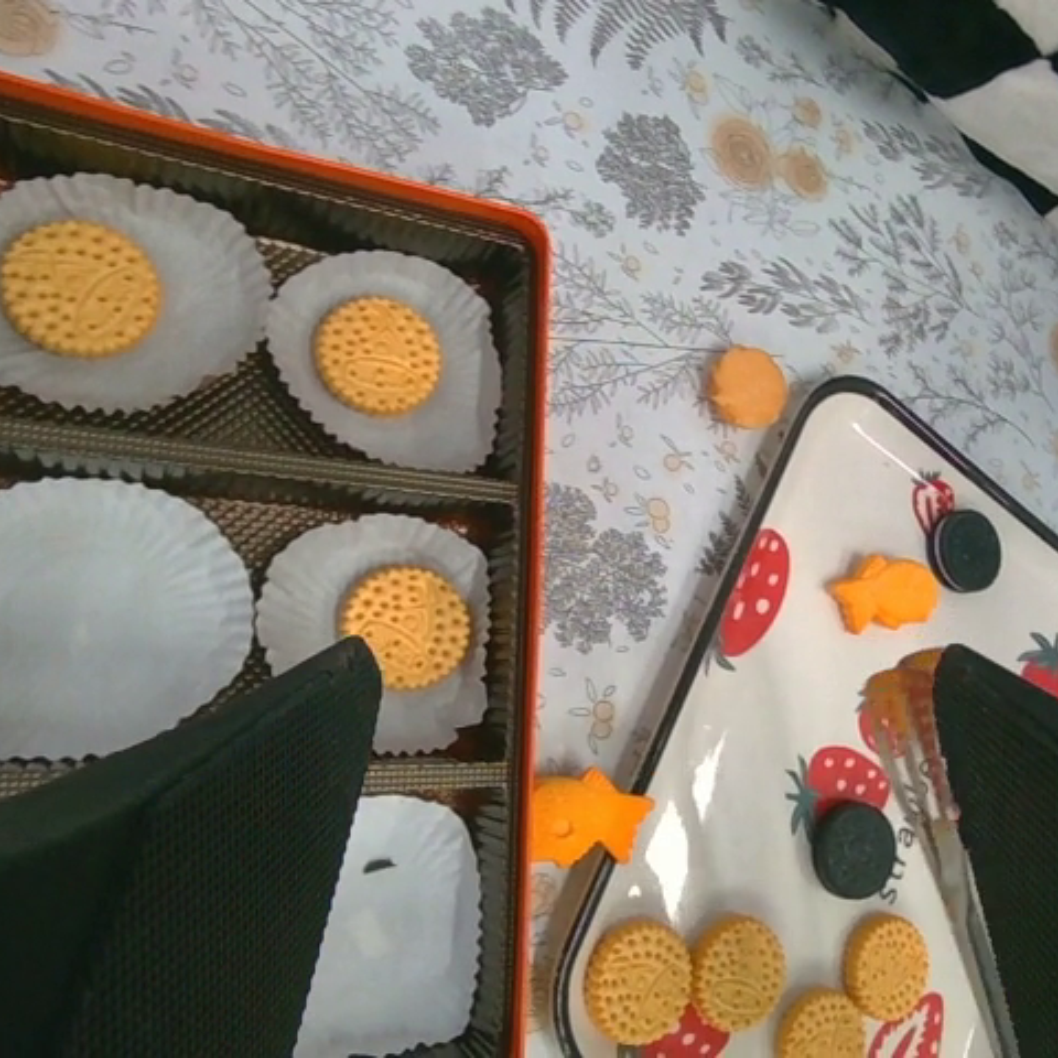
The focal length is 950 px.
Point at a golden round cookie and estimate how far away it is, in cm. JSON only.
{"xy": [80, 285], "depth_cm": 31.9}
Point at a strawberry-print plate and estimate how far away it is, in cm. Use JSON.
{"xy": [761, 754], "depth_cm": 45.0}
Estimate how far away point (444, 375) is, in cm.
38.7
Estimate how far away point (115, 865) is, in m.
0.078
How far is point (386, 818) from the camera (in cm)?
35.4
